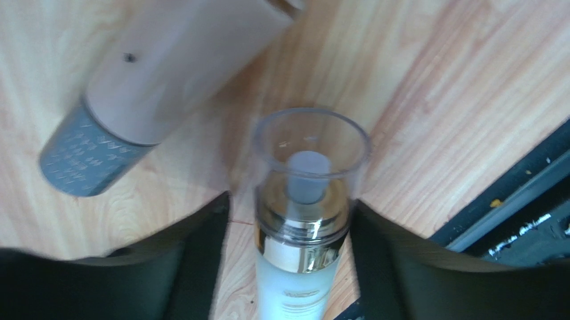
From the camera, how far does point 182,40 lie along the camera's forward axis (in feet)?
0.254

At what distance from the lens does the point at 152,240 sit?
87mm

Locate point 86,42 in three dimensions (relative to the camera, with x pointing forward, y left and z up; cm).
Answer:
(10.5, 7.5, 4.4)

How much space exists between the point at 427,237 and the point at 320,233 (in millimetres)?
93

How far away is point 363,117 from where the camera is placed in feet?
0.388

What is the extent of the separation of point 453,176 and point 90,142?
0.150m

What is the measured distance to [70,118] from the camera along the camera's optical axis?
96mm

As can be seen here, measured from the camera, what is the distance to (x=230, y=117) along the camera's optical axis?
12.2cm

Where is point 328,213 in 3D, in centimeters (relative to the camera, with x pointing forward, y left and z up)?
(10.5, -1.4, -1.8)

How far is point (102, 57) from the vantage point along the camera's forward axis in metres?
0.109

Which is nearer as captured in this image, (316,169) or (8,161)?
(316,169)

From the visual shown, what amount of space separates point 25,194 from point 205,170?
0.373 feet

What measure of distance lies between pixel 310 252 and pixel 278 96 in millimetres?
62

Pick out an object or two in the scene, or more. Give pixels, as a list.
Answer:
- frosted clear bottle (304, 200)

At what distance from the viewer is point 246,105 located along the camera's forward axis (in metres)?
0.118

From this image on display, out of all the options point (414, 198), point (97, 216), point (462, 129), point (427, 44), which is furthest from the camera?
point (97, 216)

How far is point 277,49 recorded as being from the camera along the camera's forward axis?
103mm

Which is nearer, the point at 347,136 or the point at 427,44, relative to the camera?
the point at 427,44
